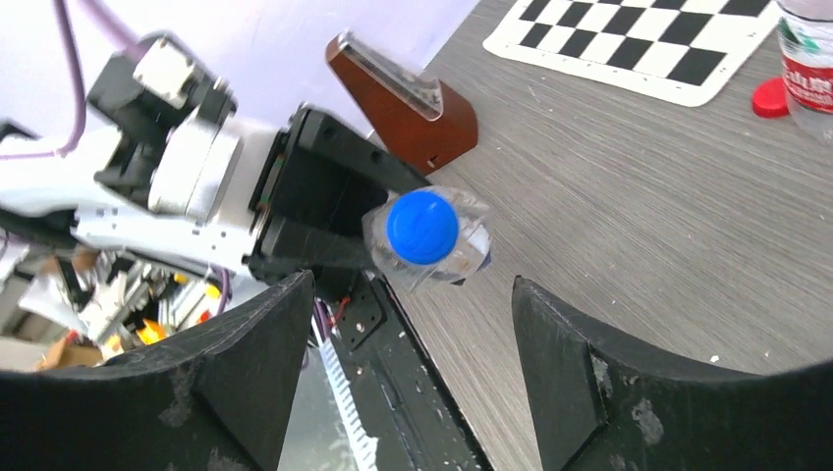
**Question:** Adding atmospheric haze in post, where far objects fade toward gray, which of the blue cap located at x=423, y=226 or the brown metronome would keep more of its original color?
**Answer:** The blue cap

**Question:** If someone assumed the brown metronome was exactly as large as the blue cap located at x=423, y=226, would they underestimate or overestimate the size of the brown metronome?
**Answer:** Underestimate

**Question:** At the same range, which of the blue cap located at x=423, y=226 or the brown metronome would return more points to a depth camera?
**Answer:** The brown metronome

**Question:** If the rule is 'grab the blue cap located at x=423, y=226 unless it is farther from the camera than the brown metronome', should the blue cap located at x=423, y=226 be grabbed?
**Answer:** Yes

